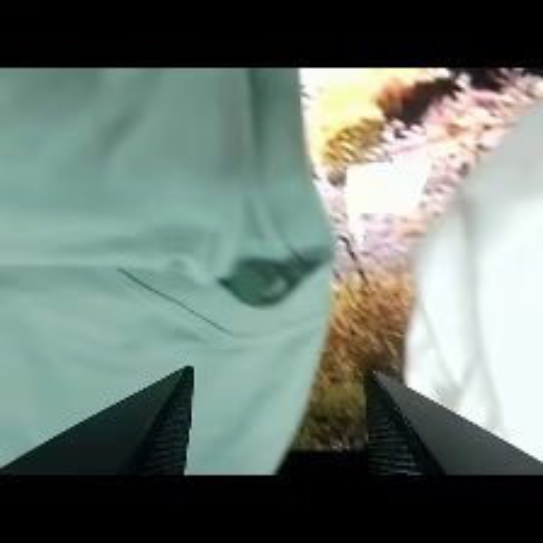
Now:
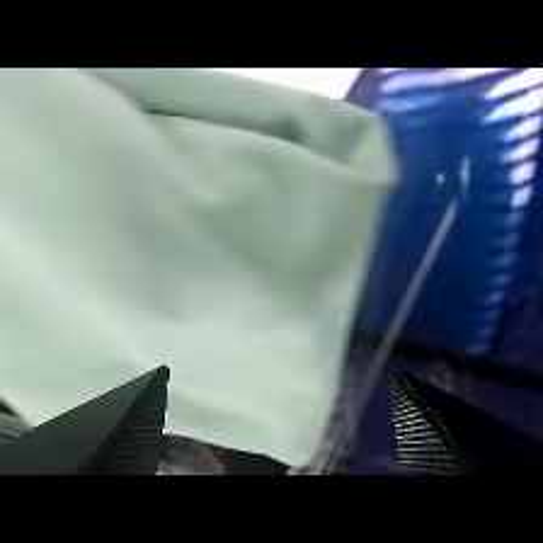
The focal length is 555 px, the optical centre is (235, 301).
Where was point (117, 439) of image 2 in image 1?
on the gripper
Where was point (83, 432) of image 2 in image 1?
on the gripper
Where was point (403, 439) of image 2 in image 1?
on the gripper
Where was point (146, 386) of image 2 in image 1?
on the gripper
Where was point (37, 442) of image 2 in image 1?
on the gripper
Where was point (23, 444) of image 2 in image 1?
on the gripper
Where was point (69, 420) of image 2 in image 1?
on the gripper
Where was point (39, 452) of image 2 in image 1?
on the gripper
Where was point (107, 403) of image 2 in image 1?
on the gripper
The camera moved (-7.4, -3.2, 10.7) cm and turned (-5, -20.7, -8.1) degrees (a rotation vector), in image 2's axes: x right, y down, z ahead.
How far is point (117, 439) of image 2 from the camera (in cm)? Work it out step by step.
In image 1: it moves with the camera, so can't triangulate
Depth by eye ~ 12.8 cm
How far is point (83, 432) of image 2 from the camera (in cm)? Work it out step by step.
In image 1: it moves with the camera, so can't triangulate
Depth by eye ~ 11.6 cm
